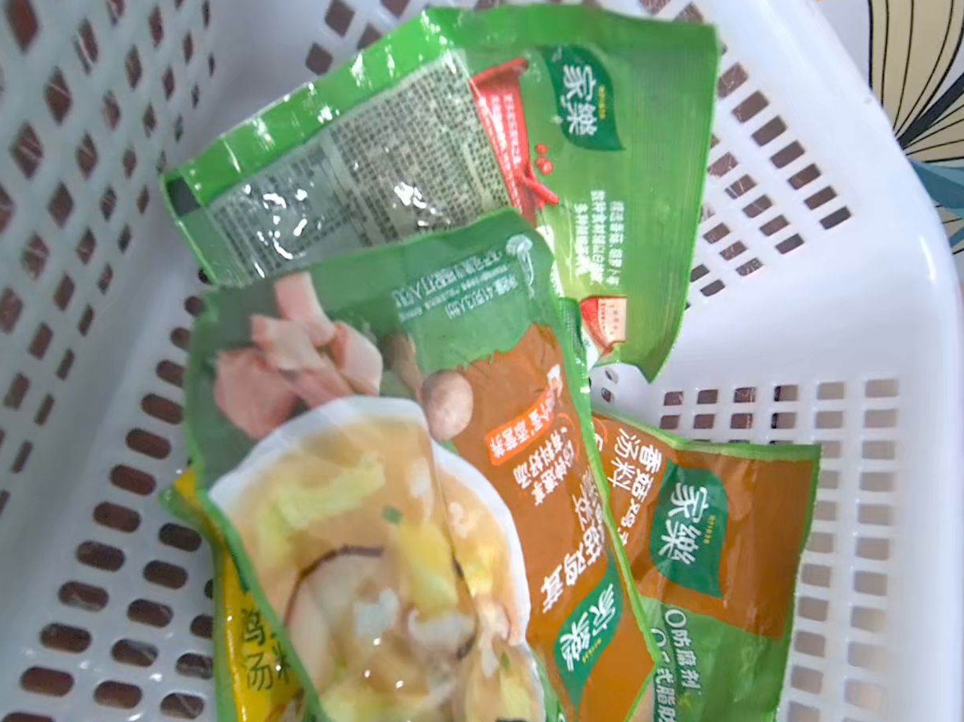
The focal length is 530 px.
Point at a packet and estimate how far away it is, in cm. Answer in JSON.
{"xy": [543, 110], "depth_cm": 15.3}
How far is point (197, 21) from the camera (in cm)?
12.4
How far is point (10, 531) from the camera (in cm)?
12.0
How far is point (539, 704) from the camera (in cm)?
11.6
